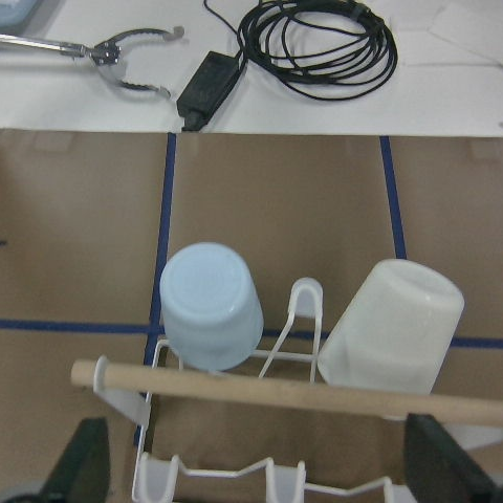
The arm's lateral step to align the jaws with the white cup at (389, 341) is 0.10 meters right.
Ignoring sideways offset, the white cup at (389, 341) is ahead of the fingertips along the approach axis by 0.15 meters.
